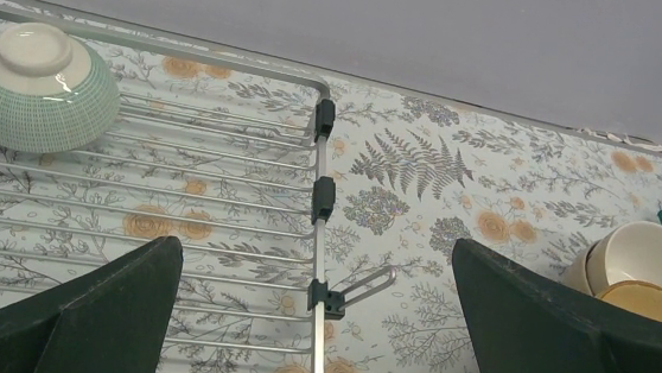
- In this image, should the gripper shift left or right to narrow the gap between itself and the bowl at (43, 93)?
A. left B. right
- A. left
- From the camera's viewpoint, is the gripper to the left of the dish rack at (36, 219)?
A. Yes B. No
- B. No
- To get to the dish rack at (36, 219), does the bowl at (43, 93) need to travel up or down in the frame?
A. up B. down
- B. down
